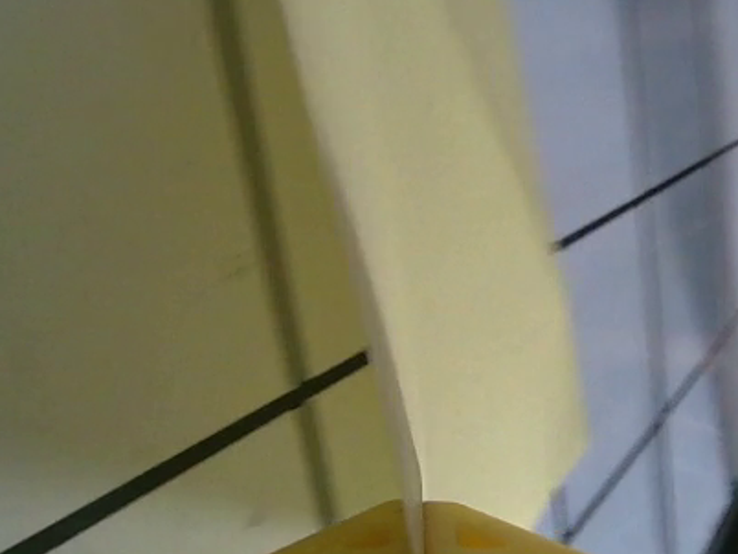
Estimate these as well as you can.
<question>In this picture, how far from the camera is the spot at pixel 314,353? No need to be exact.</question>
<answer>6 inches</answer>
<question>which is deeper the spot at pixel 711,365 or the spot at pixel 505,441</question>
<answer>The spot at pixel 711,365</answer>
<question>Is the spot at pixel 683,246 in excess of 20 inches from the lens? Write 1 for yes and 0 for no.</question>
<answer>0</answer>
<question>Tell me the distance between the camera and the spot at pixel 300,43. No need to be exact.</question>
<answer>6 inches</answer>
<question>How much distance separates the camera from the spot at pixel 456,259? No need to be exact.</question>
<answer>8 inches</answer>
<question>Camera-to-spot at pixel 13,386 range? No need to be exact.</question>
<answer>4 inches</answer>
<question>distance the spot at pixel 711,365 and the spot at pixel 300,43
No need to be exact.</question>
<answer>12 inches</answer>
